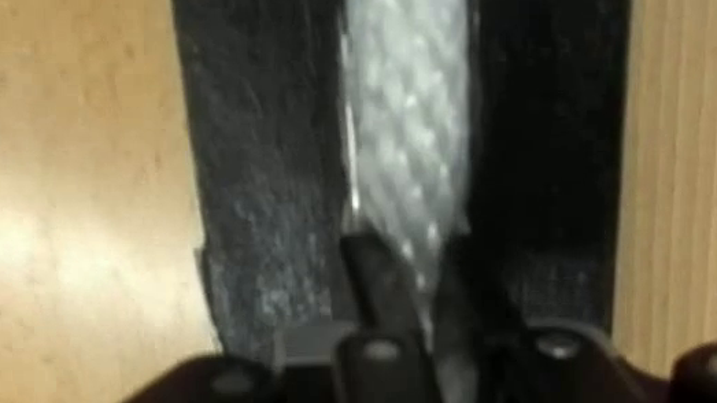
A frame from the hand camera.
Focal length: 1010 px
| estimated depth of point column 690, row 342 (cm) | 23 |
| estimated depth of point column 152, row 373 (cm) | 24 |
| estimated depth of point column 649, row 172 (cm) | 22 |
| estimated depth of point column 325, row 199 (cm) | 17 |
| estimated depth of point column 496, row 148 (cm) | 16 |
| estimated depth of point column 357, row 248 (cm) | 16 |
